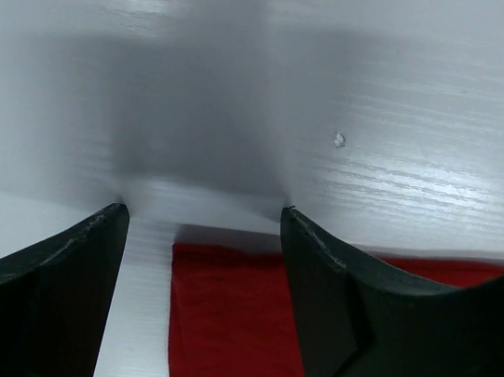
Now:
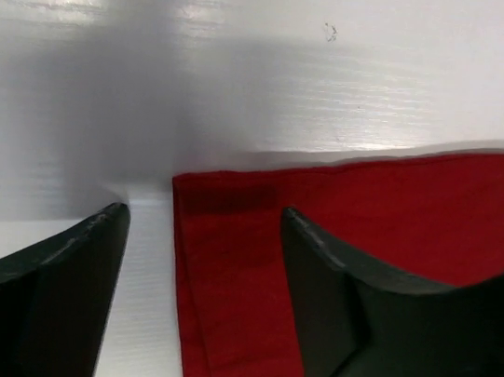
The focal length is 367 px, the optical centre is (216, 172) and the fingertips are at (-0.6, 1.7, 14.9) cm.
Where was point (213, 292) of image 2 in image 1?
[202, 343]
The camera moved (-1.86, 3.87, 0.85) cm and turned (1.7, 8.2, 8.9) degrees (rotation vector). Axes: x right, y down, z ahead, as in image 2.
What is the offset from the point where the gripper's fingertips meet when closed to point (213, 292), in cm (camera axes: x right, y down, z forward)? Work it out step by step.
In image 1: (202, 343)
Lens distortion: small
Without the rotation = (202, 343) rotated by (-1.7, -8.2, -8.9) degrees = (177, 363)
Shift in y = 363 - 292 = 71 px
Pixels from centre = 363 - 172 = 191 px
Depth = (focal length * move down - pixels from centre * move ahead) / shift = (367 * 3.87 - 191 * 0.85) / 71 = (1420.29 - 162.35) / 71 = 1257.94 / 71 = 17.7 cm
Right of the camera = (x - centre x) * depth / focal length = (213 - 216) * 17.7 / 367 = -0.1 cm
Down from the camera = (y - centre y) * depth / focal length = (292 - 172) * 17.7 / 367 = 5.8 cm
From the fingertips = (right, down, depth) - fingertips = (-0.1, 5.8, 17.7) - (-0.6, 1.7, 14.9) = (0.5, 4.1, 2.8) cm
If I closed now, would that point be between the fingertips? no
